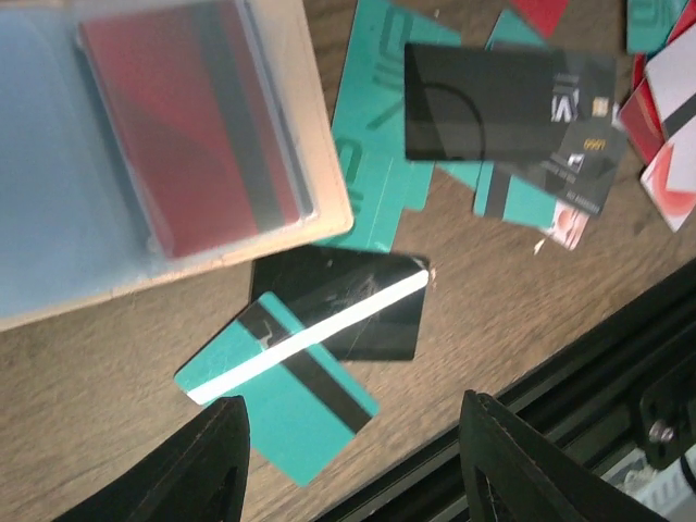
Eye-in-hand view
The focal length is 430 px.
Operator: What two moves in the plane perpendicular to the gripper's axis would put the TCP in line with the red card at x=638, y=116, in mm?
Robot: Shift 170 mm to the right and 46 mm up.
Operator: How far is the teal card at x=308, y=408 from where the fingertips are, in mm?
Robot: Close to 113 mm.
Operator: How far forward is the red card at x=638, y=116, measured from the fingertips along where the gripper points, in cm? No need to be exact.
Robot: 19 cm ahead.
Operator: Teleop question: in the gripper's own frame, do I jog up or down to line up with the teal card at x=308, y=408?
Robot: The gripper should go down.
